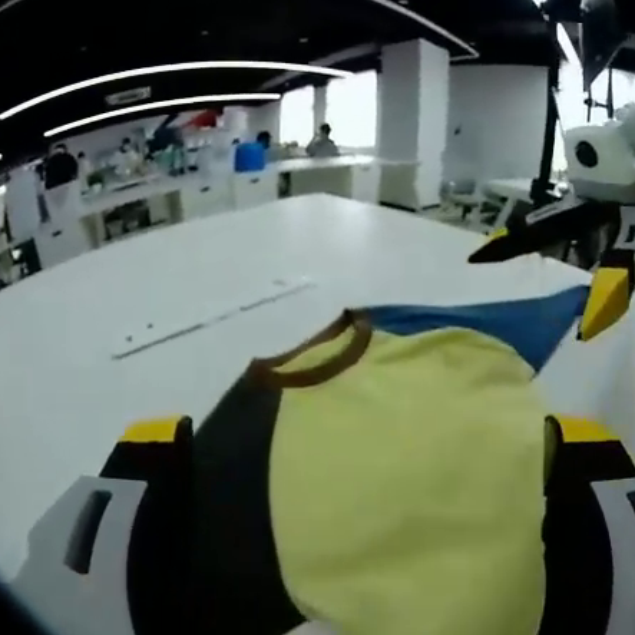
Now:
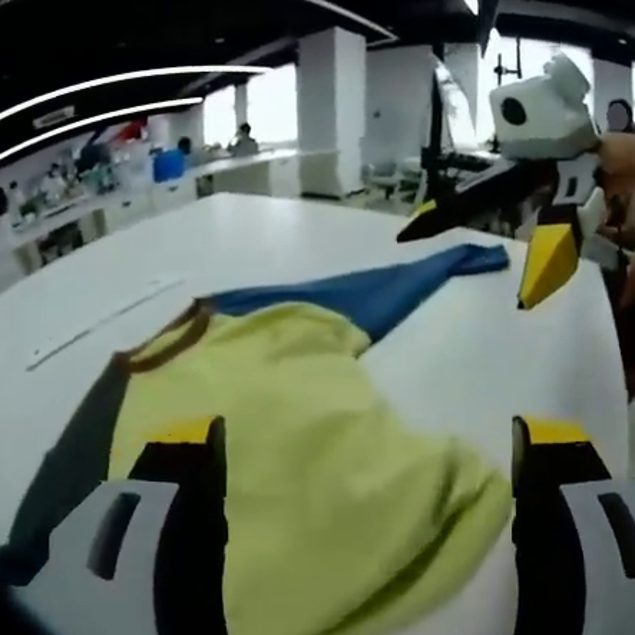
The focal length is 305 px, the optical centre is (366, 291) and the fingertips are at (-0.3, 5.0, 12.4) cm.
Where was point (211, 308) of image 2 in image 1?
[368, 323]
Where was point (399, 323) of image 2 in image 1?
[548, 356]
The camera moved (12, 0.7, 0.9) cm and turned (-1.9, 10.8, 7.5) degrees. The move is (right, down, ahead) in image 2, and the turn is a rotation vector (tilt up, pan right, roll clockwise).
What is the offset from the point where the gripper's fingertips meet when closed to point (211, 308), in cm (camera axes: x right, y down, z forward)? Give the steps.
Same point in image 1: (368, 323)
Lens distortion: too large to triangulate
Depth ≈ 31.6 cm
Right of the camera ≈ -17.8 cm
Down from the camera ≈ 2.0 cm
Offset = (right, down, depth) − fingertips = (-17.8, 2.0, 31.6) − (-0.3, 5.0, 12.4) = (-17.5, -3.0, 19.2) cm
Between the fingers? no
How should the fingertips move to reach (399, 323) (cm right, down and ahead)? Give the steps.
Same point in image 1: (548, 356)
Lens distortion: too large to triangulate
Depth ≈ 31.1 cm
Right of the camera = (x − centre x) × depth / focal length = (399 − 366) × 31.1 / 305 = 3.4 cm
Down from the camera = (y − centre y) × depth / focal length = (323 − 291) × 31.1 / 305 = 3.3 cm
Offset = (right, down, depth) − fingertips = (3.4, 3.3, 31.1) − (-0.3, 5.0, 12.4) = (3.7, -1.7, 18.7) cm
Between the fingers? no
